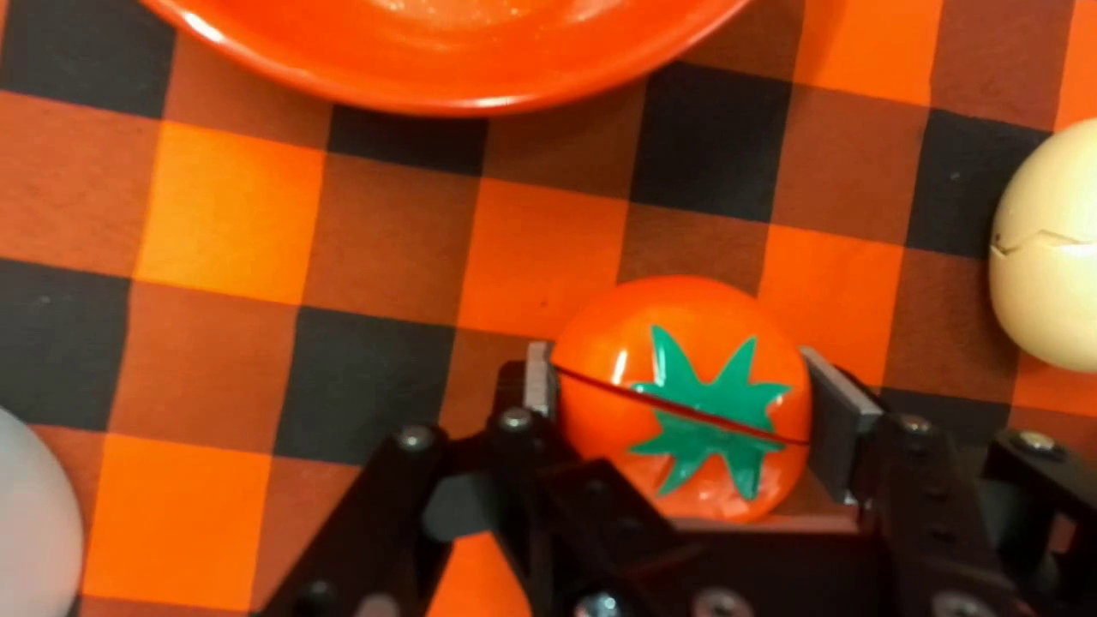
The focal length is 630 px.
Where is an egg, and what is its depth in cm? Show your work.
Pixel: (1046, 217)
Endpoints: (1043, 144), (1043, 360)
Apparent size = 360 − 144 = 216 px
Actual size ≈ 5.5 cm
Distance from the camera = focal length × actual size / apparent size = 630 × 5.5 / 216 = 16.0 cm
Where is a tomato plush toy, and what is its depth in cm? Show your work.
Pixel: (675, 361)
Endpoints: (561, 388), (810, 407)
Apparent size = √((810 − 561)² + (407 − 388)²) = 250 px
Actual size ≈ 5.5 cm
Distance from the camera = focal length × actual size / apparent size = 630 × 5.5 / 250 = 13.9 cm
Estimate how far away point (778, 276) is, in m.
0.176
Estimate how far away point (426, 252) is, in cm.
16.7
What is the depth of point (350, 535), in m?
0.092
